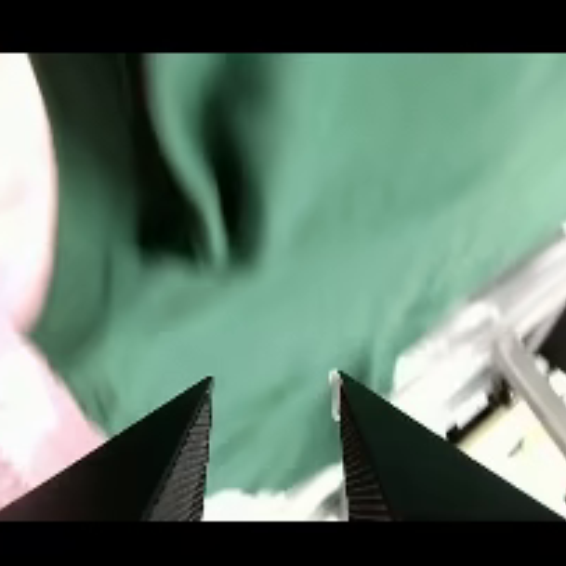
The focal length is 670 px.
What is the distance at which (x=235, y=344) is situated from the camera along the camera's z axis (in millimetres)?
296

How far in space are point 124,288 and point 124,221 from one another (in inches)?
1.14

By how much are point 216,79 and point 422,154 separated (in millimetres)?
140

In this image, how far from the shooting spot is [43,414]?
9.12 inches

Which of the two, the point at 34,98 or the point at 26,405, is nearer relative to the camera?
the point at 34,98

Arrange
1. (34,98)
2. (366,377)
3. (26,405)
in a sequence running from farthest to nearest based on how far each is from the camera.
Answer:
(366,377), (26,405), (34,98)

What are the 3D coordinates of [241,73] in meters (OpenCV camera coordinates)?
(-0.012, -0.059, 0.189)

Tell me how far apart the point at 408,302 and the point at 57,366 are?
0.25 m

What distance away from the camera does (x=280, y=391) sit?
0.37 metres

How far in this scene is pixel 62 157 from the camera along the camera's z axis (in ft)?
0.55

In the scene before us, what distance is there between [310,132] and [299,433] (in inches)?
10.25

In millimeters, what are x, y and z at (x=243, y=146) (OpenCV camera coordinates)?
(-12, -43, 210)

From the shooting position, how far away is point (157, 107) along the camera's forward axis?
17.6 centimetres

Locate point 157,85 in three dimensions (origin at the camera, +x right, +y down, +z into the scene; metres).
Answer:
(-0.032, -0.051, 0.171)

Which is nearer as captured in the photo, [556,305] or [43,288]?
[43,288]

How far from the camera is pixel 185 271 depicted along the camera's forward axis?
23.3 cm

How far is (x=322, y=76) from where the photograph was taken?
8.43 inches

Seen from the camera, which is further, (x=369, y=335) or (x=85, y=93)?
(x=369, y=335)

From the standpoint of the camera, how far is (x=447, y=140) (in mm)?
307

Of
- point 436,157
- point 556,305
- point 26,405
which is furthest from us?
point 556,305

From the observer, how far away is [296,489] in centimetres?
53.2

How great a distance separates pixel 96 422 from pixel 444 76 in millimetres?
194

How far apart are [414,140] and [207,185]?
4.43 inches
